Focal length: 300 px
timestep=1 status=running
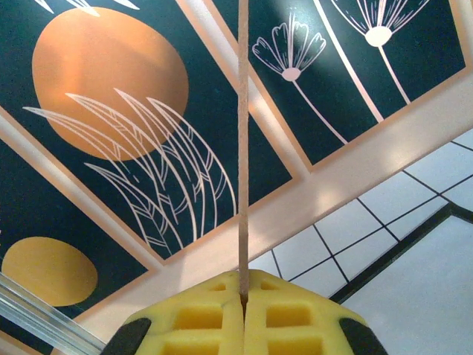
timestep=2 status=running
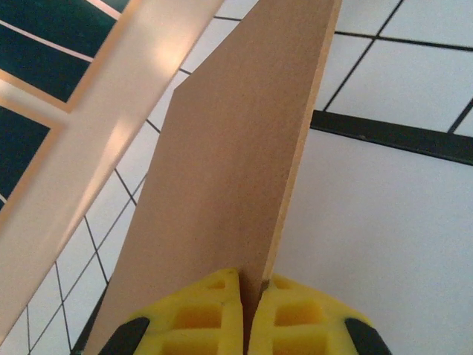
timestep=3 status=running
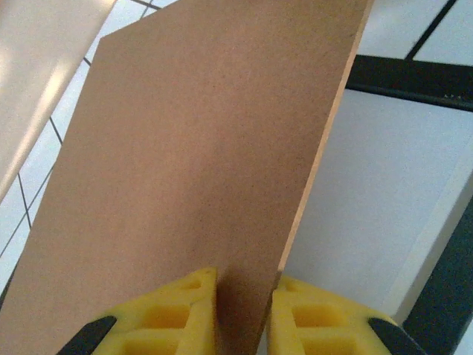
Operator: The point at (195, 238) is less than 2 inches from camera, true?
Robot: No.
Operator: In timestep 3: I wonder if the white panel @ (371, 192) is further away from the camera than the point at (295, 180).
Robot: Yes.
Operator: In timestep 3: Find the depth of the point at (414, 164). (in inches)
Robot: The point at (414, 164) is at a depth of 5.1 inches.
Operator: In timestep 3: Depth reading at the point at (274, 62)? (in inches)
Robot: Along the camera's viewing axis, the point at (274, 62) is 4.2 inches out.
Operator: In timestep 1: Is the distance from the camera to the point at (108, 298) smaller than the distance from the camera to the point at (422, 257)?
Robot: No.
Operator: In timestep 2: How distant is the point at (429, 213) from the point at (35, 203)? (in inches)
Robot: The point at (35, 203) and the point at (429, 213) sit about 20.3 inches from each other.
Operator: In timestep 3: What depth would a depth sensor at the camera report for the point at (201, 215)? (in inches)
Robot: Looking through the camera, the point at (201, 215) is about 4.4 inches away.
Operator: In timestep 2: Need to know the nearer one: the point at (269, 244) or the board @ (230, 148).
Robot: Looking at the point at (269, 244) and the board @ (230, 148), the camera sits closer to the point at (269, 244).
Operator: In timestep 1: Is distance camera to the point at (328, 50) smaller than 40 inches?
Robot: Yes.
